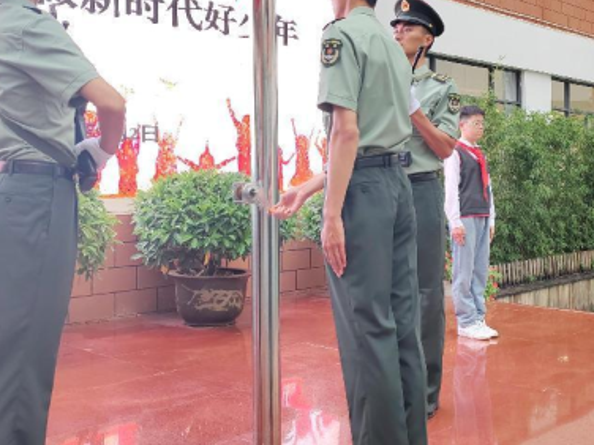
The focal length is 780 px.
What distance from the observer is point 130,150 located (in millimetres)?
5461

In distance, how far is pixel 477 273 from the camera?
4896 mm

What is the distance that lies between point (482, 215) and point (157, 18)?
2698 millimetres

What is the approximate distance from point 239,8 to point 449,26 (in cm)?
296

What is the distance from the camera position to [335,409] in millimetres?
3433

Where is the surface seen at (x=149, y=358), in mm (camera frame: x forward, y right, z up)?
(4340, -801, -739)

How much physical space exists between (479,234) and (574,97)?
253 inches

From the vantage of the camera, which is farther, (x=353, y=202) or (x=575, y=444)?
(x=575, y=444)

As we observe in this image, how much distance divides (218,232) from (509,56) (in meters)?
5.40

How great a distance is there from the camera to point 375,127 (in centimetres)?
231

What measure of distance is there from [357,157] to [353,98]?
0.19 metres

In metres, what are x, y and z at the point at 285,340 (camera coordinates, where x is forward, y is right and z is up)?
(4.80, -0.07, -0.71)

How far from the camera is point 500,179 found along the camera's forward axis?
7033 millimetres

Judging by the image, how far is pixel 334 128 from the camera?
88.8 inches

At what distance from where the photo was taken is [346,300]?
7.51 ft

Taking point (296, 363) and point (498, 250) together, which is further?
point (498, 250)

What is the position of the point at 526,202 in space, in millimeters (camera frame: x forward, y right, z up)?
(7228, 2173, 186)

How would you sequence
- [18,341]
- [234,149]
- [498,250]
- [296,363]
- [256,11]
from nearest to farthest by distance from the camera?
[18,341], [256,11], [296,363], [234,149], [498,250]

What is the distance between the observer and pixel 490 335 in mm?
4784

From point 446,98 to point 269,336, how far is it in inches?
50.8

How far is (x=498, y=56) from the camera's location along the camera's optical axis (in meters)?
8.79

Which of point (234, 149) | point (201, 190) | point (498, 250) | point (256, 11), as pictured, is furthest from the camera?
point (498, 250)

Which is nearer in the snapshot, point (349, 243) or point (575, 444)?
point (349, 243)
